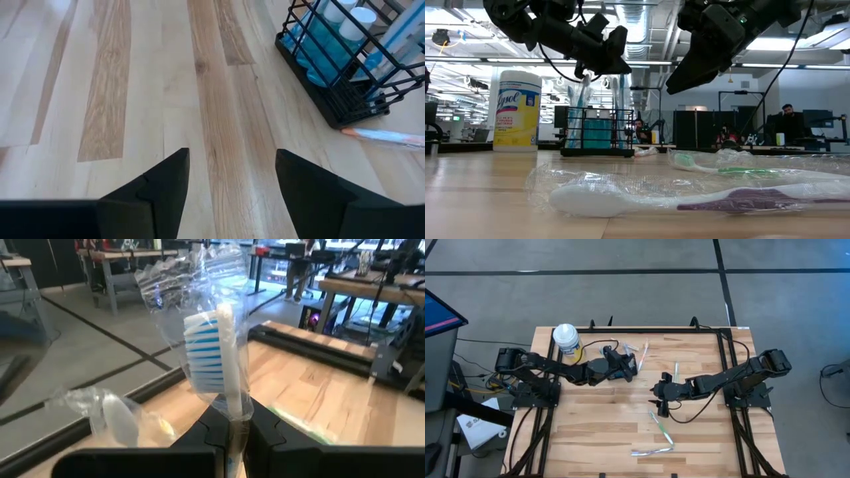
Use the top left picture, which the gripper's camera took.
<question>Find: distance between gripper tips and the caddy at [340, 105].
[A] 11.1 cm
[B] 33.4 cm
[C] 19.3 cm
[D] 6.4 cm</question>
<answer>[C] 19.3 cm</answer>
